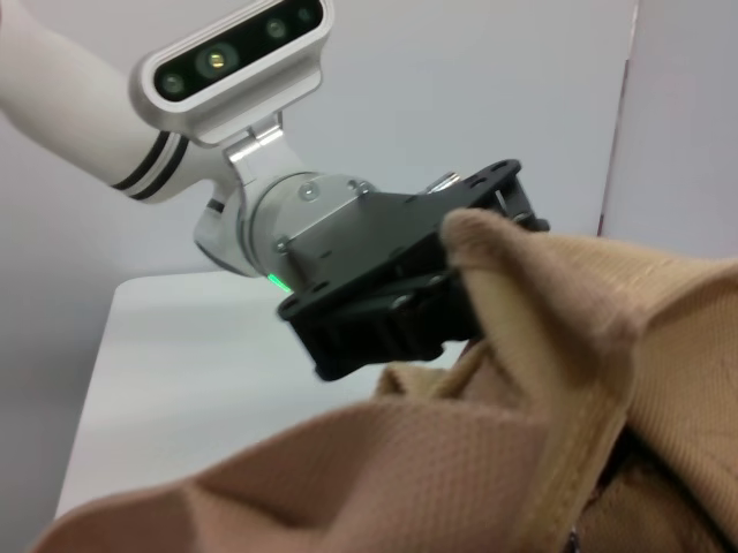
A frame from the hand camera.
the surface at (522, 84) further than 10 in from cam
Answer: Yes
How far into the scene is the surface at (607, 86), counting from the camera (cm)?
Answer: I'd estimate 79 cm.
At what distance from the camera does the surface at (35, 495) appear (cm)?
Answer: That's 88 cm.
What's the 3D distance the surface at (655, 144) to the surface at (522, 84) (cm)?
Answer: Somewhere around 17 cm.
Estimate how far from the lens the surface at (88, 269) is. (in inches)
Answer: Estimated at 29 in.
